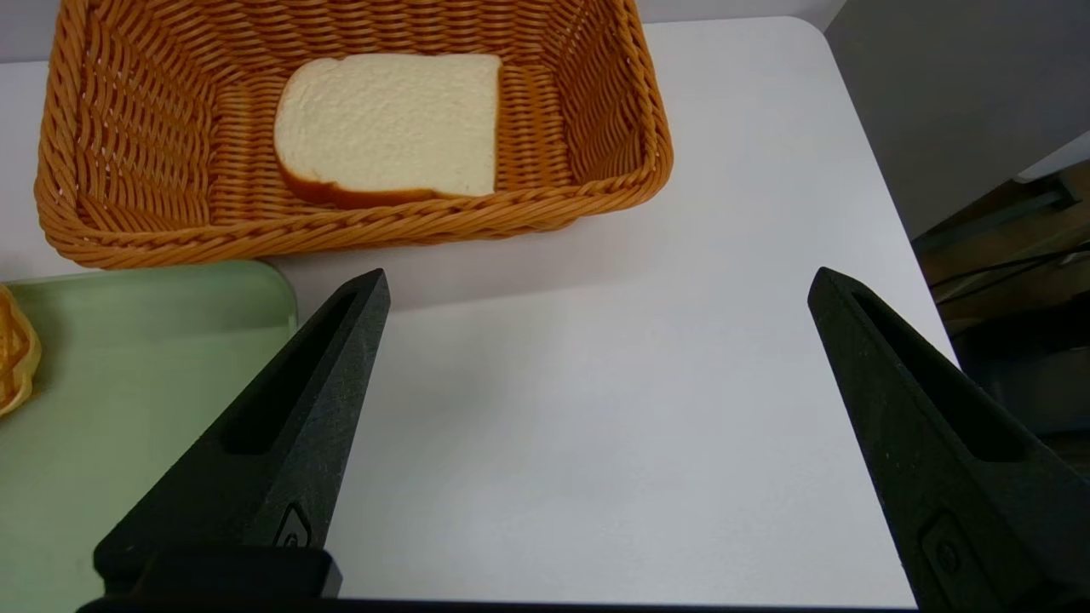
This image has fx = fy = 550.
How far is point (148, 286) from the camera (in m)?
0.32
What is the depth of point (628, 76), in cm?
30.0
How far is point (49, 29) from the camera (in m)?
0.34
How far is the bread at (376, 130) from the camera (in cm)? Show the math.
Physical span ~ 13.0 cm
Edge pixels: (274, 130), (496, 130)
Apparent span = 496 - 274 = 222 px
Distance from the camera = focal length * physical span / apparent span = 550 * 13.0 / 222 = 32.2 cm
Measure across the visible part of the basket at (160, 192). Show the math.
Physical span ~ 29.5 cm
Edge pixels: (42, 134), (668, 134)
Apparent span = 668 - 42 = 626 px
